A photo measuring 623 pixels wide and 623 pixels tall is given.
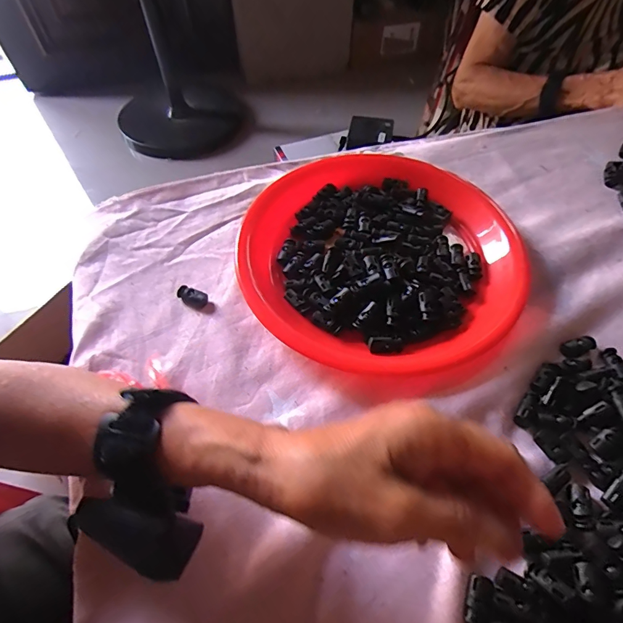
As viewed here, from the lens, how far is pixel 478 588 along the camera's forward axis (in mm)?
245

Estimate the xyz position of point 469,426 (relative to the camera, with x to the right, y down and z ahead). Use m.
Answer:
(0.077, 0.056, 0.199)

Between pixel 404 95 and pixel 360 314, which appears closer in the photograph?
pixel 360 314

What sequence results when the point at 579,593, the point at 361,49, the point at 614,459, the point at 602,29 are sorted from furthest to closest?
the point at 361,49
the point at 602,29
the point at 614,459
the point at 579,593

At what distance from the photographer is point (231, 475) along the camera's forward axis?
194 millimetres

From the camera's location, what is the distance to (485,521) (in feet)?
0.628

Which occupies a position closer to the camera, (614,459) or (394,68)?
(614,459)

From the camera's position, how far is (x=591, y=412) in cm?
29.9

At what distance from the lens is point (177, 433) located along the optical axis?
0.693 feet

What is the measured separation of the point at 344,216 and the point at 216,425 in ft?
0.878

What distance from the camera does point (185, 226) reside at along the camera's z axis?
1.373 feet

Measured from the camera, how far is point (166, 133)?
133.2 cm

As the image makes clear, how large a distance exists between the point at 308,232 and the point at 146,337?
7.00 inches

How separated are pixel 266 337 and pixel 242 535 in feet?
0.494

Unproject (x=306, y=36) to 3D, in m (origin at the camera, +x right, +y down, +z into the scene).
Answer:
(-0.022, -1.131, 1.669)

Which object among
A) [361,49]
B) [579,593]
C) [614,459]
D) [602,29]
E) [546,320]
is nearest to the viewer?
[579,593]

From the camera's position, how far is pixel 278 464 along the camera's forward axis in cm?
19.1

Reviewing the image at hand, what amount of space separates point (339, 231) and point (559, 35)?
56.2cm

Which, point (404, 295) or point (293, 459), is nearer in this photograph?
point (293, 459)

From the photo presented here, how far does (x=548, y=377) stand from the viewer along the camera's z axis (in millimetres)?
317

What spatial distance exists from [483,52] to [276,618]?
808mm

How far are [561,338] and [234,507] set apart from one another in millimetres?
293

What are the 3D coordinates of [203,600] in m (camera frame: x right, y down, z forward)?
(-0.065, 0.173, 0.243)
